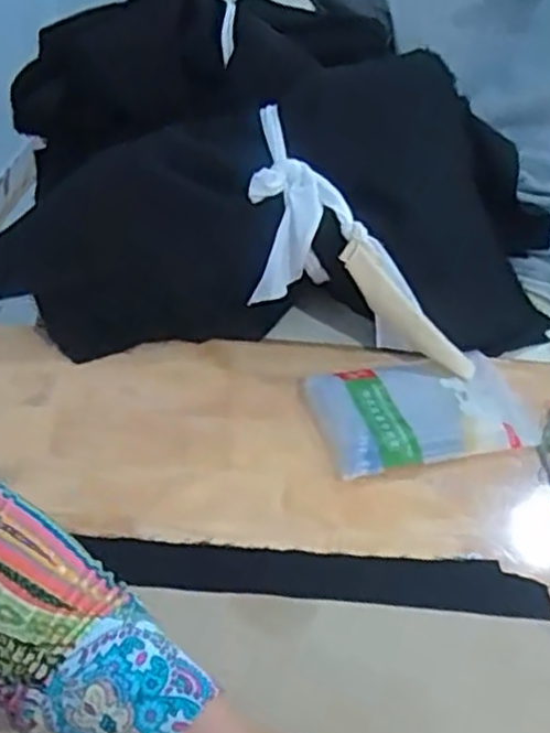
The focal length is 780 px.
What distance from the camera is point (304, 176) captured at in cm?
67.1

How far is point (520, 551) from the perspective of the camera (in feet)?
1.833

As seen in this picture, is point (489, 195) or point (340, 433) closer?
point (340, 433)

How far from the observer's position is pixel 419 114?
75.4 cm

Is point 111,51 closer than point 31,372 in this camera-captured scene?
No

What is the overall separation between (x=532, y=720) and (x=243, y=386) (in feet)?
1.074

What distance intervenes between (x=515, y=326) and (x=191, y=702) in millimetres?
520

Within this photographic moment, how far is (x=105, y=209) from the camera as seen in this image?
2.209ft

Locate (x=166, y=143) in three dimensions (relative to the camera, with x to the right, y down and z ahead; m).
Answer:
(-0.095, -0.195, 0.686)

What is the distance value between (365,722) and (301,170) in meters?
0.436

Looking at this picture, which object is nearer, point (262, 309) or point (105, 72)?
point (262, 309)

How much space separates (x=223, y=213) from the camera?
2.233 ft

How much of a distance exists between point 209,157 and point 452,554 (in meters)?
0.386

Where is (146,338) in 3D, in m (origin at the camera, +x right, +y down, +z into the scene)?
(-0.112, -0.024, 0.679)

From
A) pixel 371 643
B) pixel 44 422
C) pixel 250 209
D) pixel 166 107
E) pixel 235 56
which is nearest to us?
pixel 371 643

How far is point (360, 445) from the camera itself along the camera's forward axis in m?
0.602

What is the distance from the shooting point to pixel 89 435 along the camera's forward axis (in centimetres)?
59.7

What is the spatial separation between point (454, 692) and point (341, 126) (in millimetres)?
551

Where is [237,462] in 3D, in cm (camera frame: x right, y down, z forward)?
(-2.9, 7.3, 59.7)

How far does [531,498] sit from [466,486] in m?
0.049

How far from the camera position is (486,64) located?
3.193ft

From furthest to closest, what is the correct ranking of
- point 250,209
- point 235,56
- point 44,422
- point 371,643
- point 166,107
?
point 235,56, point 166,107, point 250,209, point 44,422, point 371,643

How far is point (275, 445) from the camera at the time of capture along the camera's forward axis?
610 mm
